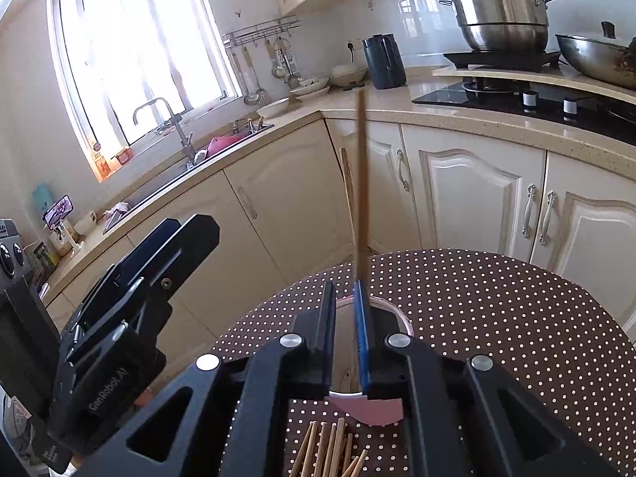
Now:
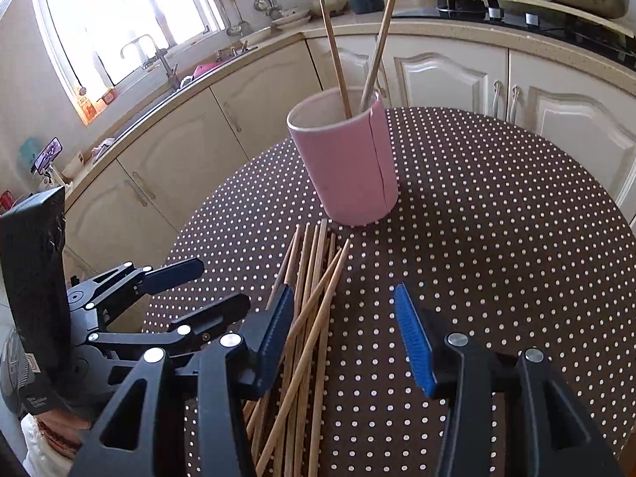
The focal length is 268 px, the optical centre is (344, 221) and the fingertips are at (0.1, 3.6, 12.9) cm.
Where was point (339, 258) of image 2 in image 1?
[354, 468]
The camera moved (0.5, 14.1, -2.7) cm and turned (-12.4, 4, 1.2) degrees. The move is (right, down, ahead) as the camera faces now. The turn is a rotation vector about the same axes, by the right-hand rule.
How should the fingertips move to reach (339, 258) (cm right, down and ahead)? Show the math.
In image 1: (354, 468)
Lens distortion: too large to triangulate
Depth: about 22.9 cm
Right of the camera = (x - centre x) * depth / focal length = (339 - 344) * 22.9 / 268 = -0.4 cm
Down from the camera = (y - centre y) * depth / focal length = (258 - 221) * 22.9 / 268 = 3.2 cm
Offset = (right, down, depth) - fingertips = (-0.4, 3.2, 22.9) - (0.1, 3.6, 12.9) = (-0.5, -0.4, 10.0) cm
Would the fingertips close on that exact spot? no
